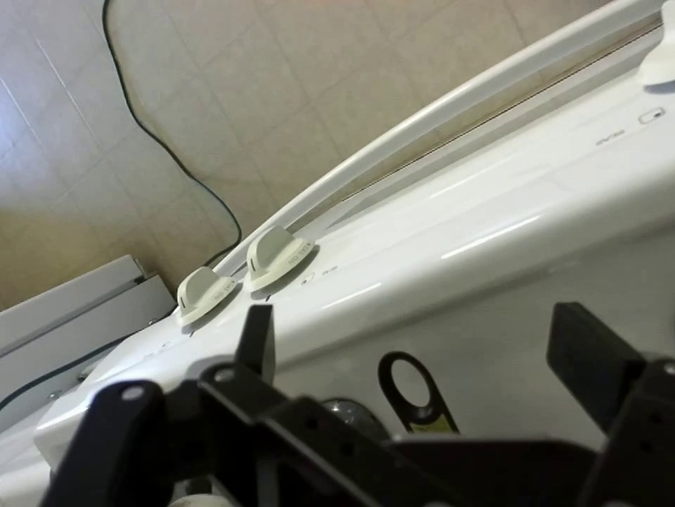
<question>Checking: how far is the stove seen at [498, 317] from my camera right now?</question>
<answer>0.23m</answer>
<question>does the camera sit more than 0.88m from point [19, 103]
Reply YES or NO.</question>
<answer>YES</answer>
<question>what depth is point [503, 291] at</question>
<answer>0.22m</answer>
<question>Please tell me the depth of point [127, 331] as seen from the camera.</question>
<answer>1.53m</answer>
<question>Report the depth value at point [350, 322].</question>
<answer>0.26m</answer>
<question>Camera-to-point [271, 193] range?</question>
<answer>1.42m</answer>
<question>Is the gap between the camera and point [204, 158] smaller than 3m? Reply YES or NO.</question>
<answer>YES</answer>
